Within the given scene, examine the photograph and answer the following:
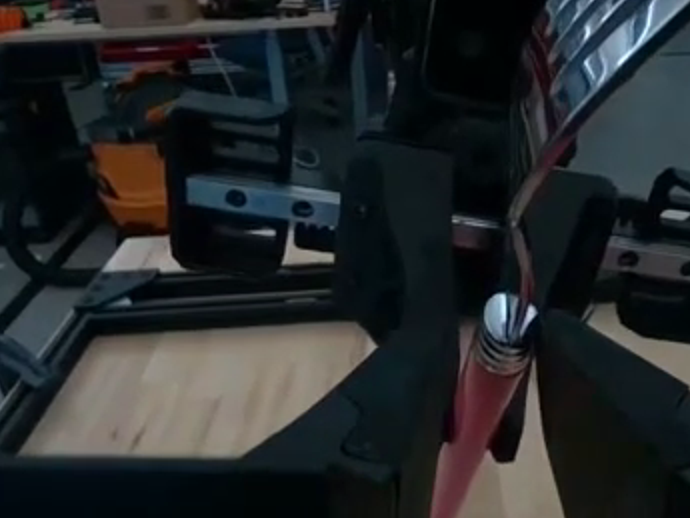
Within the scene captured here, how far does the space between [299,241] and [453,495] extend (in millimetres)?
103

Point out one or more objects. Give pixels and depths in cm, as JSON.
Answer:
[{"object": "ribbed metal collar", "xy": [507, 331], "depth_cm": 11.0}]

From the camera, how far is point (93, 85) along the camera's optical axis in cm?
364.8

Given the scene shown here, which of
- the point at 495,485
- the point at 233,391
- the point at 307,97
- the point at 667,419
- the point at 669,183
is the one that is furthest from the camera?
the point at 307,97

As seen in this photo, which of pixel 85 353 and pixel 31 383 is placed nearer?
pixel 31 383

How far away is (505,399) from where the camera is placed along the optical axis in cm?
11.9

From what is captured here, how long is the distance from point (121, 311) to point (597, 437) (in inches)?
23.25

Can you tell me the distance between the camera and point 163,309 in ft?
2.03

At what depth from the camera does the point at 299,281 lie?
63.9 cm

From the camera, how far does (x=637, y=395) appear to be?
7.1cm

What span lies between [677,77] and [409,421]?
442.5 centimetres

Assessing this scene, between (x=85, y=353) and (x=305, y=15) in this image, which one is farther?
(x=305, y=15)

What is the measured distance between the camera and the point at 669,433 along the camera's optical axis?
62mm

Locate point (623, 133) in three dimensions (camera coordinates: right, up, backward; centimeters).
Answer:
(139.9, 63.4, -307.6)

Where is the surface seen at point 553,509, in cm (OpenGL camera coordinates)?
(13.1, -15.7, -39.7)

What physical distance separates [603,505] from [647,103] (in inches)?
151.24

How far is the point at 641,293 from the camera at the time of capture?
0.682 feet

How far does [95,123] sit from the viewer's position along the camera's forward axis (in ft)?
8.25
